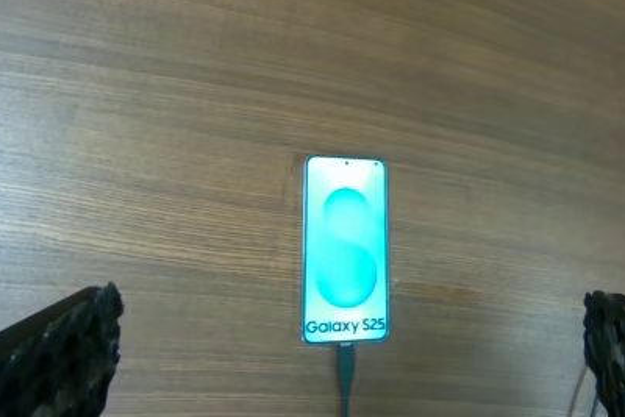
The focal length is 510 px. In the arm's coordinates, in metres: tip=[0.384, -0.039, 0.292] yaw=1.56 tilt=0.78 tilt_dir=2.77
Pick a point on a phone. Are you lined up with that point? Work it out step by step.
Phone: pixel (347, 260)
Spot straight below the gripper: (222, 282)
Gap right in the picture: about 0.096 m
Gap up in the picture: about 0.018 m
Picture right, in the arm's axes = (cos(yaw), sin(yaw)) = (cos(1.56), sin(1.56)) = (0.011, 1.000)
Picture up, in the arm's axes = (-sin(yaw), cos(yaw)) = (-1.000, 0.011)
Move = gap right * picture right + gap up * picture up = 0.096 * (0.011, 1.000) + 0.018 * (-1.000, 0.011) = (-0.017, 0.096) m
New position = tip + move = (0.384, -0.039) + (-0.017, 0.096) = (0.367, 0.057) m
Distance to move = sqrt((-0.017)^2 + 0.096^2) = 0.097 m
Lined up (within 0.02 m)? 0.097 >= 0.02, so no
